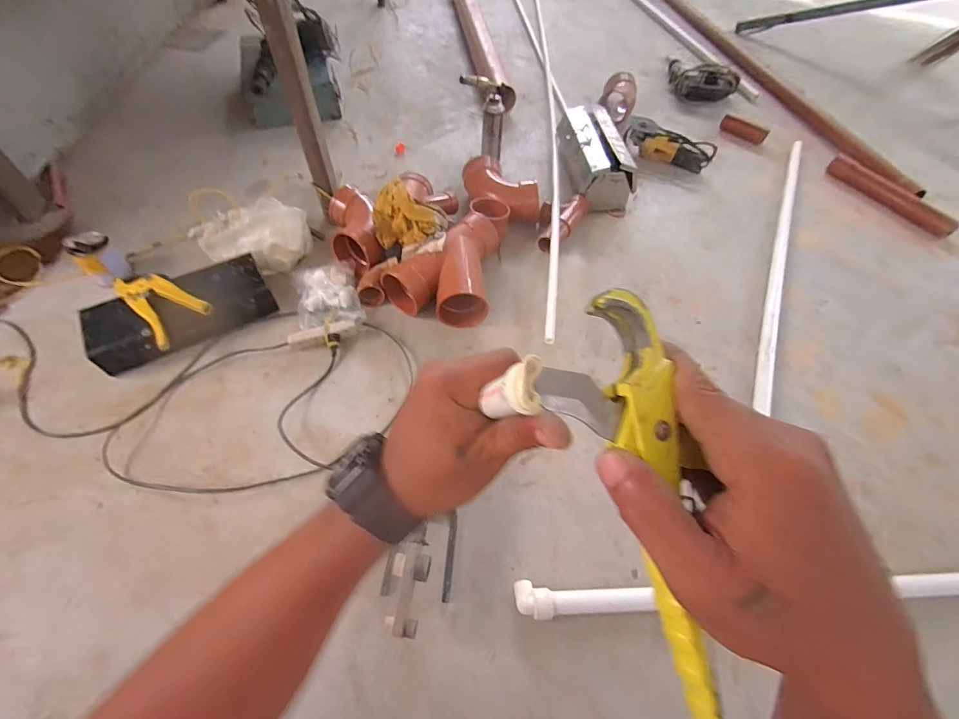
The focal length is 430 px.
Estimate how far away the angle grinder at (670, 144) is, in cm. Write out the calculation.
Edge pixels: (625, 131), (710, 163)
Physical span: about 30.8 cm
Apparent span = sqrt((710 - 625)^2 + (163 - 131)^2) = 91 px
Distance from the camera = focal length * physical span / apparent span = 430 * 30.8 / 91 = 145.5 cm
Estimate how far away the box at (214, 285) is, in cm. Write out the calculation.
Edge pixels: (84, 352), (268, 286)
Physical span: about 43.0 cm
Apparent span = sqrt((268 - 84)^2 + (352 - 286)^2) = 195 px
Distance from the camera = focal length * physical span / apparent span = 430 * 43.0 / 195 = 94.8 cm
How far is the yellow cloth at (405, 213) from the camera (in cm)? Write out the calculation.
Edge pixels: (379, 190), (436, 236)
Physical span: about 17.6 cm
Apparent span = sqrt((436 - 379)^2 + (236 - 190)^2) = 73 px
Distance from the camera = focal length * physical span / apparent span = 430 * 17.6 / 73 = 103.7 cm
